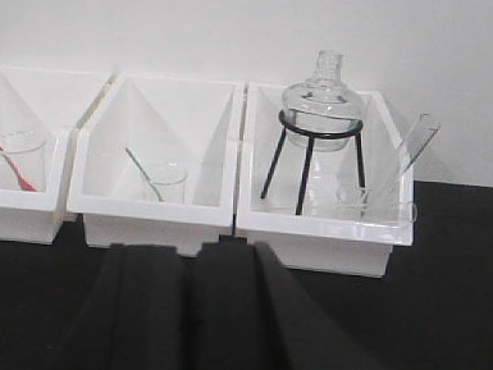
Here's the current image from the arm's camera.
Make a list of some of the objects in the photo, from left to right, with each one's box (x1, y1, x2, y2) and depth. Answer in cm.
1. white plastic bin: [68, 76, 245, 255]; 76.4 cm
2. white plastic bin: [237, 83, 412, 277]; 55.0 cm
3. black tripod stand: [260, 110, 365, 215]; 58.6 cm
4. clear glass bottle: [283, 50, 365, 152]; 58.8 cm

